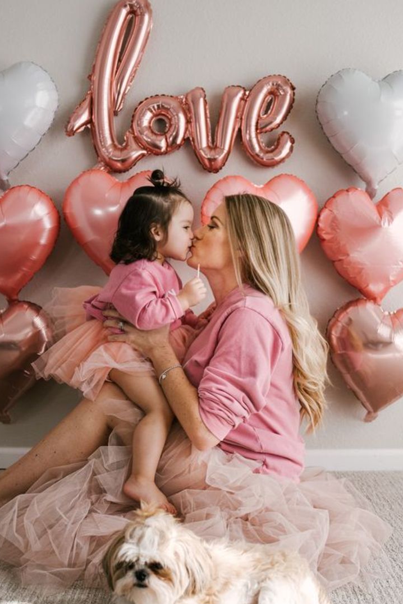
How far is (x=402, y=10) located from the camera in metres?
2.22

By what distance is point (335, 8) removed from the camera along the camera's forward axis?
2213mm

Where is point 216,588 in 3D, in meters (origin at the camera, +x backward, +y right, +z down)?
(-1.21, 0.03, 0.55)

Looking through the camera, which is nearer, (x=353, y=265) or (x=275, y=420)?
(x=275, y=420)

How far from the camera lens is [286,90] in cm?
213

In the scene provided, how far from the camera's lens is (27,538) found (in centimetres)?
158

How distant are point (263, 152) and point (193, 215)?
1.17 ft

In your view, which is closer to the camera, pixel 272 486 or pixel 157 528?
pixel 157 528

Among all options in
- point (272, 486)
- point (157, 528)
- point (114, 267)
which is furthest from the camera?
point (114, 267)

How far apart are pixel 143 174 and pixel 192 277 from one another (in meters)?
0.41

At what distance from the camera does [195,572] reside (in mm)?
1137

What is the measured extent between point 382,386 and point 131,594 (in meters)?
1.32

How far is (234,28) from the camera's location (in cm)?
220

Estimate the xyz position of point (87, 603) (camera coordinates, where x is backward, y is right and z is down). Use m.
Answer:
(-1.48, -0.27, 0.71)

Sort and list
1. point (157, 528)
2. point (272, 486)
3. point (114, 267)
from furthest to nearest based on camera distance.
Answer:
point (114, 267) > point (272, 486) > point (157, 528)

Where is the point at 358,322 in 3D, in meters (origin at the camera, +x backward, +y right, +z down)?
(-2.17, 0.54, 0.07)

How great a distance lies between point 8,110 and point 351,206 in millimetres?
1162

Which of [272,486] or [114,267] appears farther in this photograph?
[114,267]

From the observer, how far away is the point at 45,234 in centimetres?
210

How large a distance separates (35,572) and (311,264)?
4.48 ft

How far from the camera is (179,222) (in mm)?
1921

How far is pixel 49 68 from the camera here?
2190 mm

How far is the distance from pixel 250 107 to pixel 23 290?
1.03 meters
